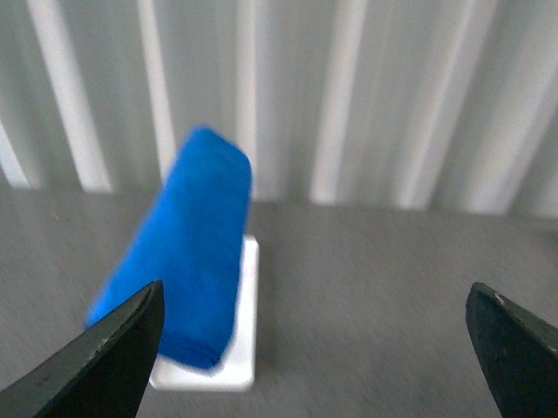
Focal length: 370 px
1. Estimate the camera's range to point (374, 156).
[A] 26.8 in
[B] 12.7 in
A
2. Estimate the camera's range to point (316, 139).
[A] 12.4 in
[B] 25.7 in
B
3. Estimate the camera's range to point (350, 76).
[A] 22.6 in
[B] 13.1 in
A
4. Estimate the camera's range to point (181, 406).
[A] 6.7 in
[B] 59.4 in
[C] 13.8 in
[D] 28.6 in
C
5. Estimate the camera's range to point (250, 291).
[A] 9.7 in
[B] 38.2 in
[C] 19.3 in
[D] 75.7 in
C
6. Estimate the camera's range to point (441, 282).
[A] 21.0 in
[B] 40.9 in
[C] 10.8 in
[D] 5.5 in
A
